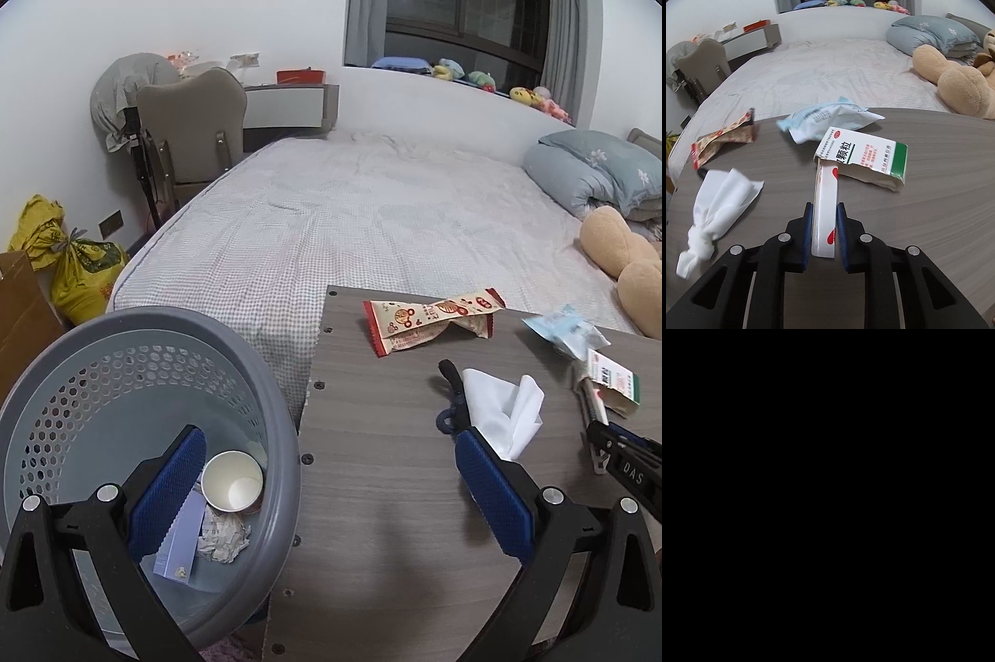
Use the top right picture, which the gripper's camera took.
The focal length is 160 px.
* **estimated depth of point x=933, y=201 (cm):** 13
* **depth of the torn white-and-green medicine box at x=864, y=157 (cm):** 13
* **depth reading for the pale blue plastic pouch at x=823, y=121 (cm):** 16
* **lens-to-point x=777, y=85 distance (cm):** 51
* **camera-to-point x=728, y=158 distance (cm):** 18
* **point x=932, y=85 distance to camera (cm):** 50
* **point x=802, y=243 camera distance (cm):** 7
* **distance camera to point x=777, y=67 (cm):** 66
